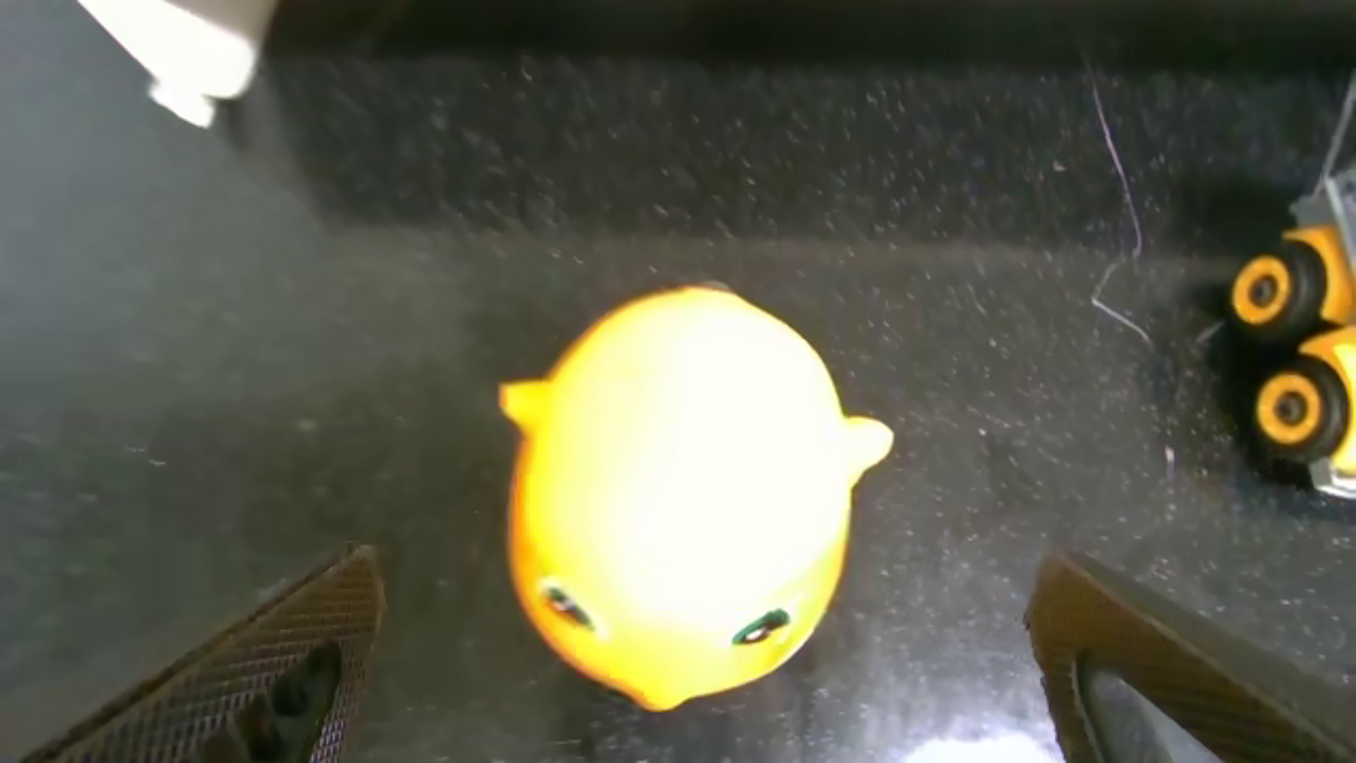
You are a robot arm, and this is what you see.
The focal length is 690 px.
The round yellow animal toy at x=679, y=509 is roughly 65 millimeters across.
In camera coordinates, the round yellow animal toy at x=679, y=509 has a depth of 97 millimeters.
